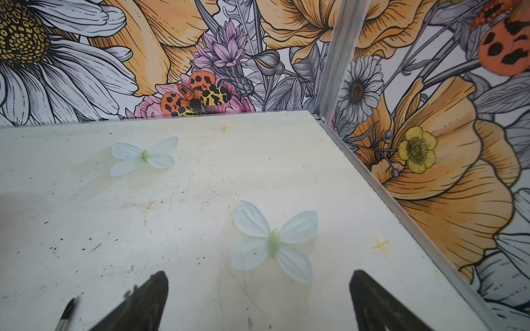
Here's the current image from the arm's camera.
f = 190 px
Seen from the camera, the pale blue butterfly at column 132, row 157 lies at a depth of 0.29m.
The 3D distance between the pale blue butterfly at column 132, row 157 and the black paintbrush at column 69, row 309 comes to 0.19m.
